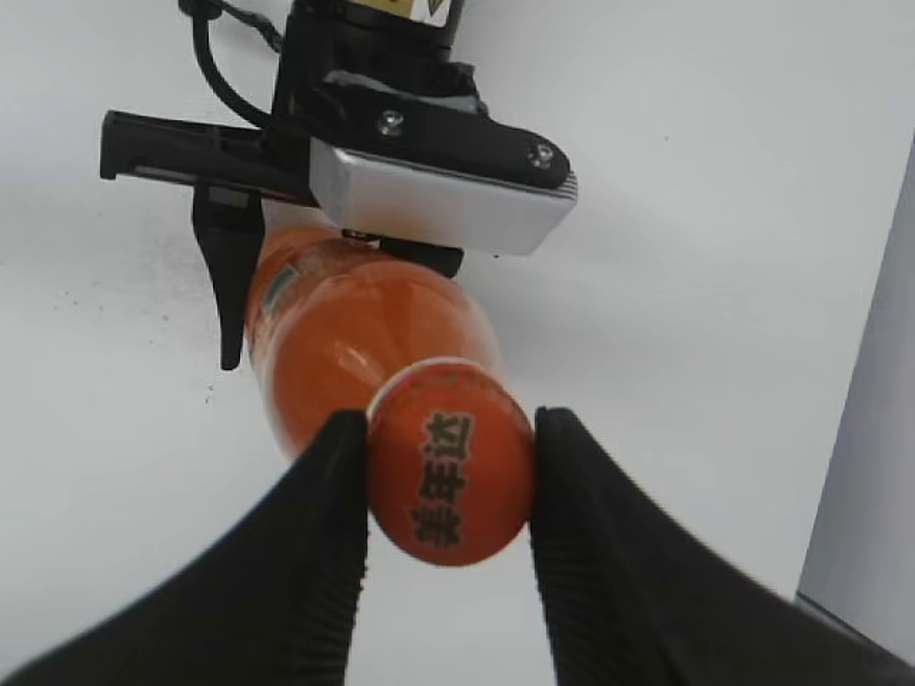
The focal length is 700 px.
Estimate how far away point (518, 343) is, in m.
0.375
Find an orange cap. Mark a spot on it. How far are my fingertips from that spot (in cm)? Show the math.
Where the fingertips would meet: pixel (454, 464), depth ≈ 12.1 cm
Orange cap: pixel (449, 436), depth ≈ 10.8 cm
Ahead = object depth − fingertip depth = 10.8 − 12.1 = -1.3 cm
Right of the fingertips ≈ -0.1 cm
Down from the fingertips ≈ -0.7 cm
Distance = √(ahead² + right² + down²) = √((-1.3)² + (-0.1)² + (-0.7)²) = 1.5 cm
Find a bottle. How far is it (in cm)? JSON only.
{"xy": [360, 306], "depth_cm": 15.5}
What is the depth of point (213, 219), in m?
0.242
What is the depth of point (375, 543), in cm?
36.6
